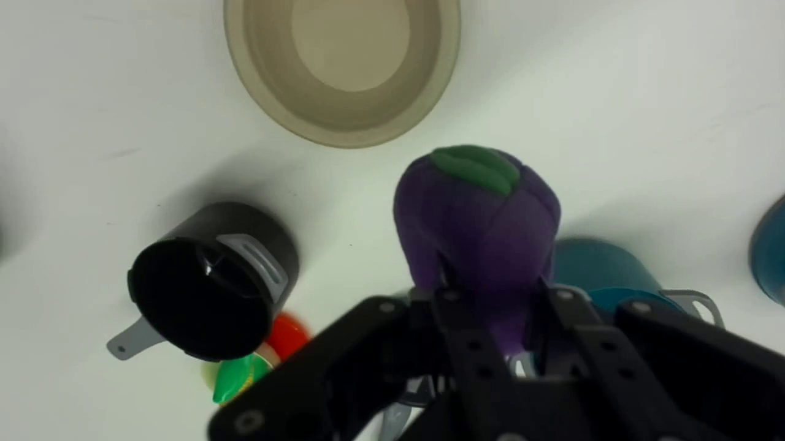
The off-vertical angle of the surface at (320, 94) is 38°.
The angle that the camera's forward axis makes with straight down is 26°.
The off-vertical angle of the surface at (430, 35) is 27°.
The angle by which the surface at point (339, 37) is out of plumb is 90°.
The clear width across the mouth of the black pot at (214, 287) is 11 centimetres.
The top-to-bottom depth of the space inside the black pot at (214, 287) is 7 centimetres.
